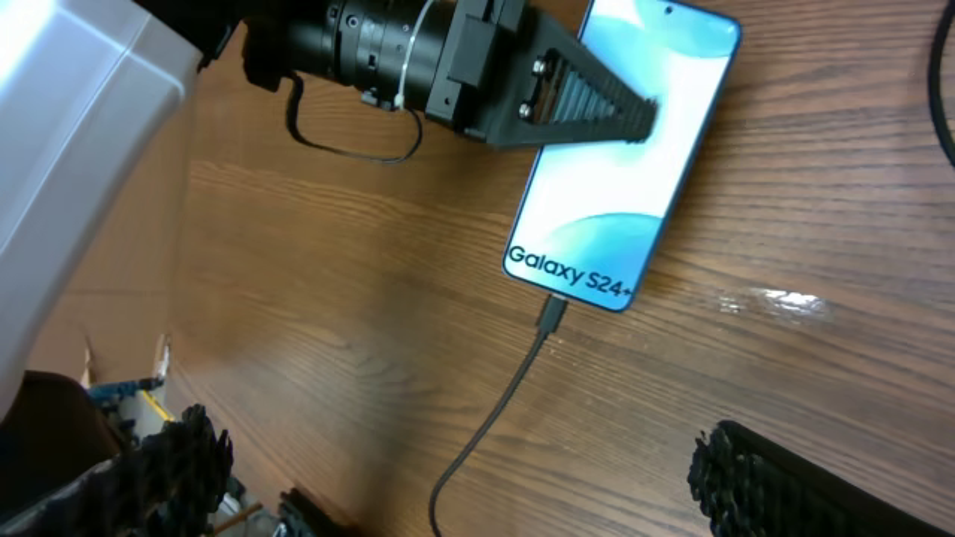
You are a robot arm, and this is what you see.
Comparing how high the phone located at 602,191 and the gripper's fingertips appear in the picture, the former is higher.
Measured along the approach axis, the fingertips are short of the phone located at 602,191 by 0.18 metres.
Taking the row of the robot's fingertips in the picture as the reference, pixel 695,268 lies above it.
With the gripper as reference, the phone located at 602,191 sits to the right.
